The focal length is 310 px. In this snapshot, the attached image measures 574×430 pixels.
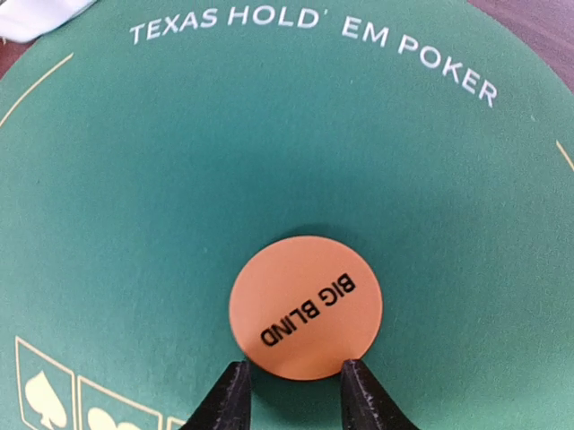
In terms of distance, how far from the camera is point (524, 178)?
9.9cm

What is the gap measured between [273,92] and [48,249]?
0.380 feet

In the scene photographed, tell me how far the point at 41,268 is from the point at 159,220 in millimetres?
67

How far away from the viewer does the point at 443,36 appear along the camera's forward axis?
106mm

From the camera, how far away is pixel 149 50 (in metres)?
0.110

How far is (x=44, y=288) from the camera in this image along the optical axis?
0.331 feet

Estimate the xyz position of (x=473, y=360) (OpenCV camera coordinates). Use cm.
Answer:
(6.9, 5.6, 9.3)

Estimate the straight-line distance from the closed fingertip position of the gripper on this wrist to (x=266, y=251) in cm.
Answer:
4.4

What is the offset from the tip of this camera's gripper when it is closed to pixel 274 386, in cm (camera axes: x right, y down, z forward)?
(-0.7, 0.6, 0.3)

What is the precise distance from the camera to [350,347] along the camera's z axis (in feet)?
0.293

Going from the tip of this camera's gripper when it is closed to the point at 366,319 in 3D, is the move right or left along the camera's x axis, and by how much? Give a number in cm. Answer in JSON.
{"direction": "right", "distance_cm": 2.2}

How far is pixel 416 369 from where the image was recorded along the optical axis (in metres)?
0.093

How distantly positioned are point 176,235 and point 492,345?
0.416ft

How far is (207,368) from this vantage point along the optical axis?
0.096 meters

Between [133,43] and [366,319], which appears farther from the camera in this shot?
[133,43]

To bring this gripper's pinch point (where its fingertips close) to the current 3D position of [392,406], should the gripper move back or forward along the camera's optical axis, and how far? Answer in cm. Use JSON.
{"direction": "back", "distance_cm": 2.9}

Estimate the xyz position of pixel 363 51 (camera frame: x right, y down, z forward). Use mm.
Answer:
(28, -64, 106)

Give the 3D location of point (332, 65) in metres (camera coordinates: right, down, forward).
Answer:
(0.015, -0.056, 0.106)

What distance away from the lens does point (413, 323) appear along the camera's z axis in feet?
0.313

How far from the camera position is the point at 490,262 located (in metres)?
0.096

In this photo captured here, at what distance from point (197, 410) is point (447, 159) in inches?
4.44

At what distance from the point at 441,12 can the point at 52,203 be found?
195 mm
